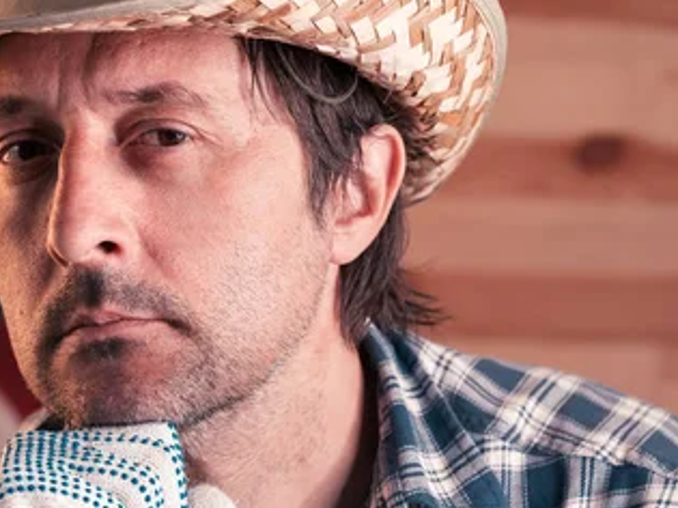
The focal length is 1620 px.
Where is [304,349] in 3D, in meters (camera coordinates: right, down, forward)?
(-0.03, 0.09, 1.47)

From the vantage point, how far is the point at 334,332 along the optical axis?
1549 millimetres

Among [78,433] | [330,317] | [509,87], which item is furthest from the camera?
[509,87]

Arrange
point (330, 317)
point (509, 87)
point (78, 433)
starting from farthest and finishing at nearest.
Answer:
point (509, 87), point (330, 317), point (78, 433)

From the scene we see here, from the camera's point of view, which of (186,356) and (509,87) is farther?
(509,87)

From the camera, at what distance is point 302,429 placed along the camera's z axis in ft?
4.83

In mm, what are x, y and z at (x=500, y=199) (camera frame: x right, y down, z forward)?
(262, -89, 2636)

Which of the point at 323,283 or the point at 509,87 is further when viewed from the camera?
the point at 509,87

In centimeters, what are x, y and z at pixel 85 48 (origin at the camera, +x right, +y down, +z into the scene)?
(-21, -17, 133)

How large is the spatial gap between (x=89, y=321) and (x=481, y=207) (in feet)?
4.64

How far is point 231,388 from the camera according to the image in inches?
53.4

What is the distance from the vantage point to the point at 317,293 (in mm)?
1449

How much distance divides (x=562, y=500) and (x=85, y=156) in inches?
20.4

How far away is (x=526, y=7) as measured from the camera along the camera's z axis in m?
2.60

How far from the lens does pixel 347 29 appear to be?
1344 mm

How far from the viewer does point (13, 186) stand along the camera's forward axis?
1.38 m

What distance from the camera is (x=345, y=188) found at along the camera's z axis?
1.51 meters

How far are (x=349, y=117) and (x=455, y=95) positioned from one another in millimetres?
108

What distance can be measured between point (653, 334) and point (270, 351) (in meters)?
1.39

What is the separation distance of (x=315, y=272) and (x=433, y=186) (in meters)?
0.28

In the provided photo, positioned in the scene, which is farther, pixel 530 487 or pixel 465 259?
pixel 465 259

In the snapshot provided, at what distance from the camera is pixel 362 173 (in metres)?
1.53

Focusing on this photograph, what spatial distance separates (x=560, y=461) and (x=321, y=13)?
466 millimetres
